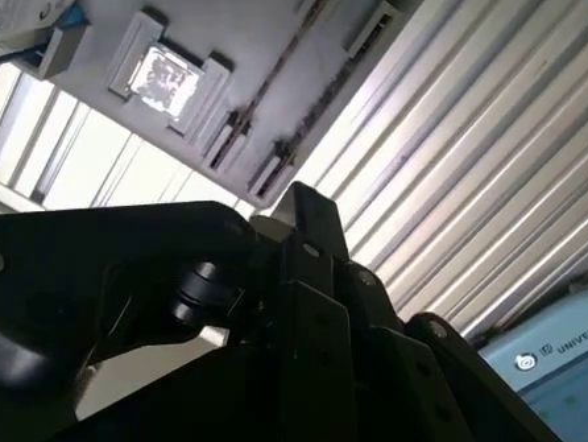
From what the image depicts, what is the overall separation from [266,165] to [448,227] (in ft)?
0.480

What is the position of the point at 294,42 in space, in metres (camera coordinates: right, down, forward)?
(0.000, -0.109, 0.320)

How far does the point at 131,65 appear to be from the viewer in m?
0.319

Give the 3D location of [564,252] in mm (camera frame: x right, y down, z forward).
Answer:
(205, 24, 395)

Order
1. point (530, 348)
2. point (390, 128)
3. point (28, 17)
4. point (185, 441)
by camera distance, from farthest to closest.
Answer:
point (530, 348), point (390, 128), point (28, 17), point (185, 441)

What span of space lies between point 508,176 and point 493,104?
5.4cm

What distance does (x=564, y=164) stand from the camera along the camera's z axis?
0.363 metres

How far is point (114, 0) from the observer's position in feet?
1.019

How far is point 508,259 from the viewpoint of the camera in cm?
40.1

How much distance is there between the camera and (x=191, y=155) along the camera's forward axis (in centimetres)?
35.2

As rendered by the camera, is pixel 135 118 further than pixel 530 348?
No

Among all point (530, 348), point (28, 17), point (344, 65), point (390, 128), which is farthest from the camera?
point (530, 348)

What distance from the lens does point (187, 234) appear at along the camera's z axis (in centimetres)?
10.2

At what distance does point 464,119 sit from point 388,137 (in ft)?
0.169

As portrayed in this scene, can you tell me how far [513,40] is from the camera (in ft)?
1.072

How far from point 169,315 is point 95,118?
28.4 cm

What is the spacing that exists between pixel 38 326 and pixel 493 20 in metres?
0.328

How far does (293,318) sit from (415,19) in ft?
0.927

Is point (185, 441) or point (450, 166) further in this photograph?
point (450, 166)

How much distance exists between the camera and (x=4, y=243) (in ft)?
0.257

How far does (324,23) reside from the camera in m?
0.315

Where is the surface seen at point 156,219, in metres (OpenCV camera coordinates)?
(-0.026, 0.000, 0.099)

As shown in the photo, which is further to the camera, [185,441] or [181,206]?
[181,206]
